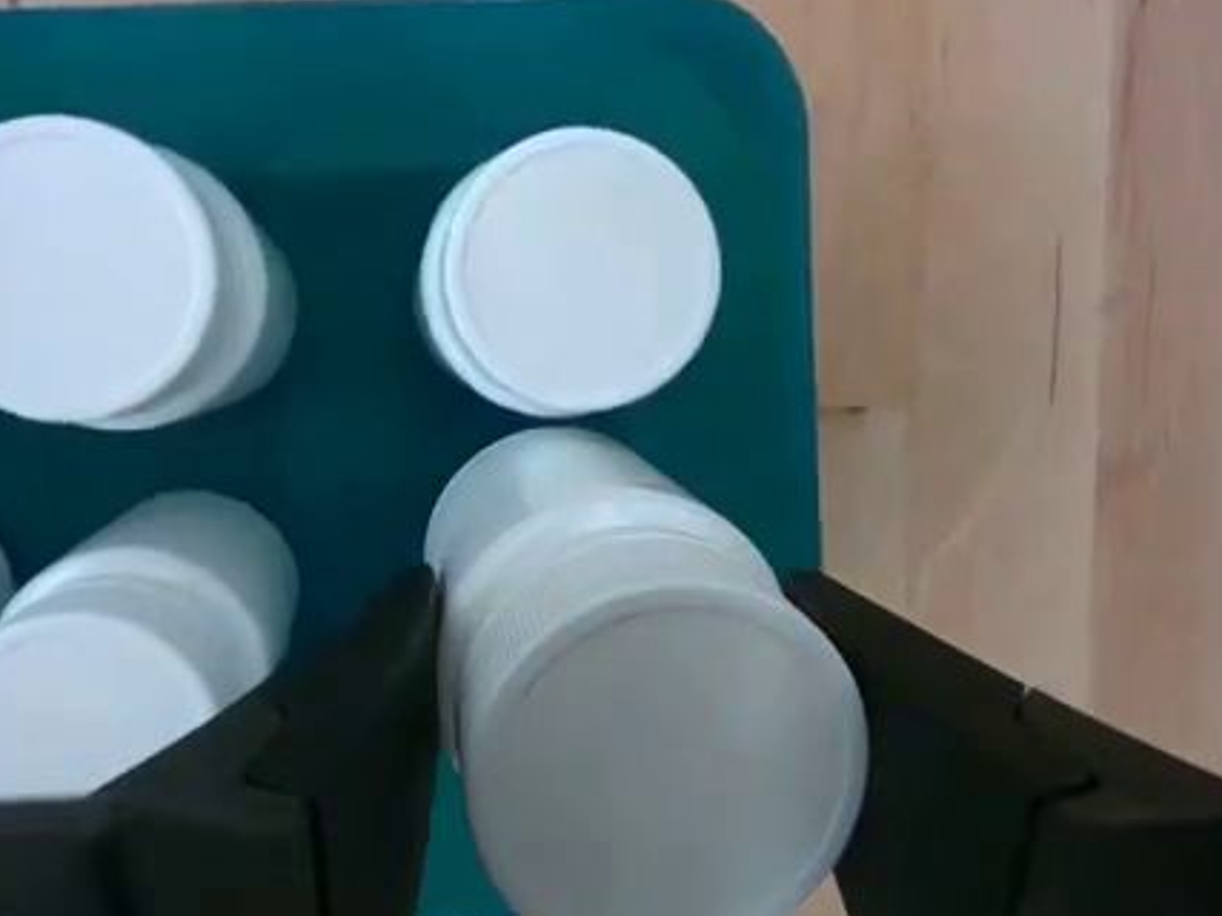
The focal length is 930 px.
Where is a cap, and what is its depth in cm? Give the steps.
Position in the image: (58, 244)
Endpoints: (60, 115), (60, 419)
Span in pixels = 419 − 115 = 304 px
Physical span ≈ 3.4 cm
Depth = focal length × physical span / span in pixels = 930 × 3.4 / 304 = 10.4 cm
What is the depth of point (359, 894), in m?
0.070
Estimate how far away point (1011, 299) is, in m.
0.210
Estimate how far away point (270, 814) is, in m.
0.056
